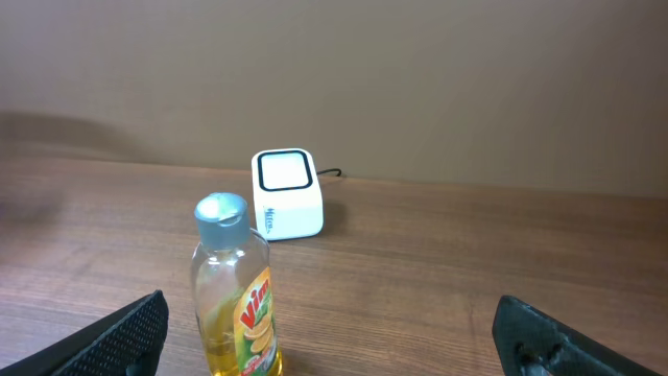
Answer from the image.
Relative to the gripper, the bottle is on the left.
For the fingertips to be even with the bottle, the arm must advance 9 centimeters.
